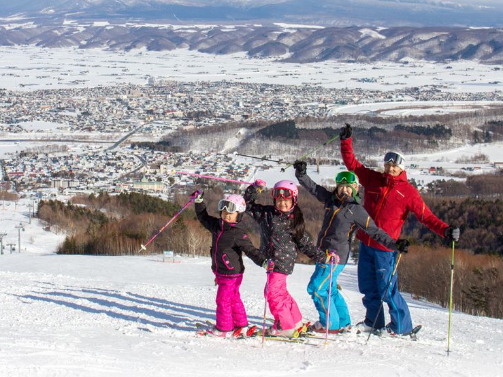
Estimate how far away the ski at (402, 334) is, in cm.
564.8
